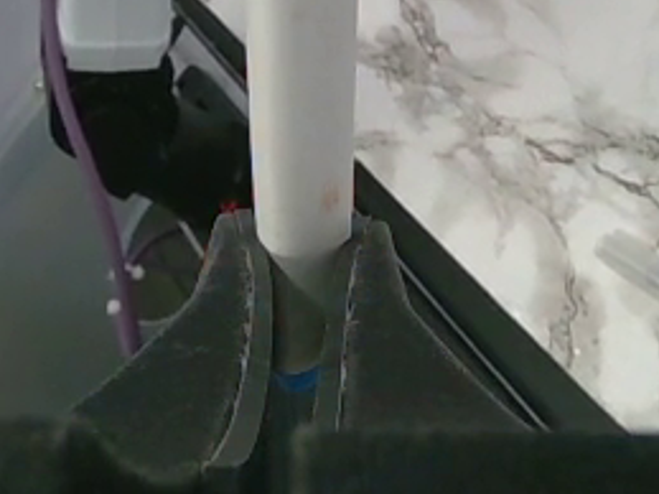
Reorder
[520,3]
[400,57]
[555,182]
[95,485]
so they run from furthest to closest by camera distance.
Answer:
[400,57], [520,3], [555,182], [95,485]

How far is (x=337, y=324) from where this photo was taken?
10.3cm

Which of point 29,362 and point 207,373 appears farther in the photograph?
point 29,362

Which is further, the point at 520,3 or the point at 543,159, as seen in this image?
the point at 520,3

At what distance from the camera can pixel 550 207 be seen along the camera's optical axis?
459 mm

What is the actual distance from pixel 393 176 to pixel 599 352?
158 mm

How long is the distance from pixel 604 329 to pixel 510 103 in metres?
0.129

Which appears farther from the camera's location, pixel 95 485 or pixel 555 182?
pixel 555 182

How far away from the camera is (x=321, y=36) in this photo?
104mm

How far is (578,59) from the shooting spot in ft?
1.549

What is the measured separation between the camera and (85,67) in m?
0.497

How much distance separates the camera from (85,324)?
0.677 meters

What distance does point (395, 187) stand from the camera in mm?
528

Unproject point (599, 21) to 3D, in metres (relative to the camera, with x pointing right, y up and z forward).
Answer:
(0.131, 0.109, 0.471)

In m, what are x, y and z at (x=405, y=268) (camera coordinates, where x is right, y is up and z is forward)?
(0.039, -0.010, 0.508)

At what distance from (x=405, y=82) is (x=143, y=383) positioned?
472 millimetres

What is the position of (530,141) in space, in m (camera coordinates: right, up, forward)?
(0.097, 0.051, 0.477)

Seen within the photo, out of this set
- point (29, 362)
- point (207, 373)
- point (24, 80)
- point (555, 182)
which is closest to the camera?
point (207, 373)

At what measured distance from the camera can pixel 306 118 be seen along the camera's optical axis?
111mm

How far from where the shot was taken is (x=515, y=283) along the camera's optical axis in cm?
46.0

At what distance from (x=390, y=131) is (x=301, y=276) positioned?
1.419 feet

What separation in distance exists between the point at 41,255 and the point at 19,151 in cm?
12.4

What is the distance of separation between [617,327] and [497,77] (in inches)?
5.91
